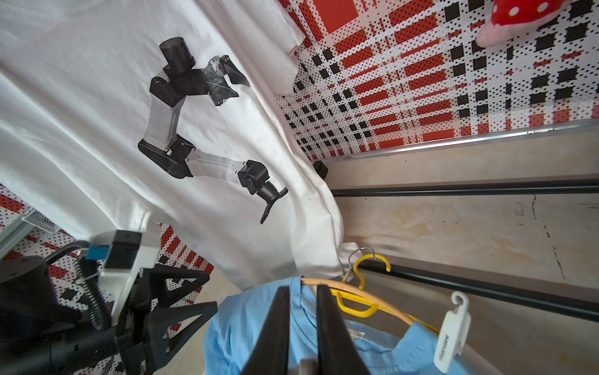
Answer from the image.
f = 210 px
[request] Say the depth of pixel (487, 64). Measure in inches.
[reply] approx. 15.0 inches
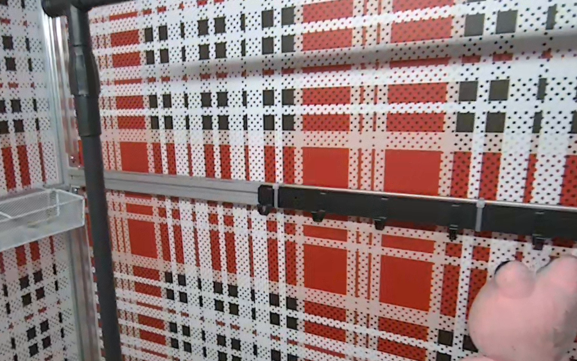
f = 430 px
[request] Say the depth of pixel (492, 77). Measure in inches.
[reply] approx. 21.5 inches
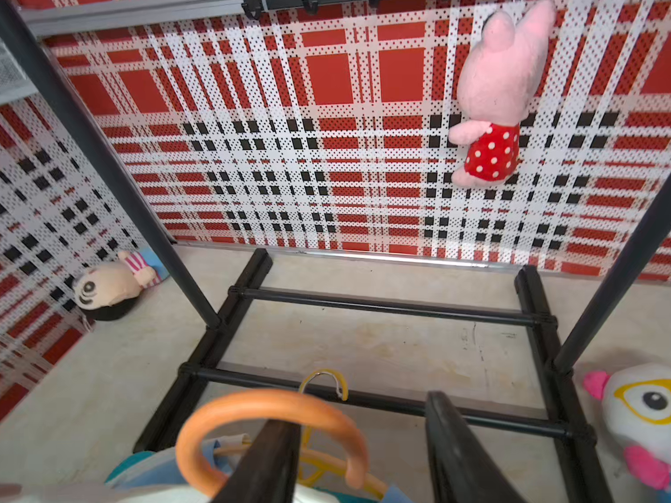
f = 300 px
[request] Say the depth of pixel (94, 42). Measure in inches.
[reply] approx. 21.6 inches
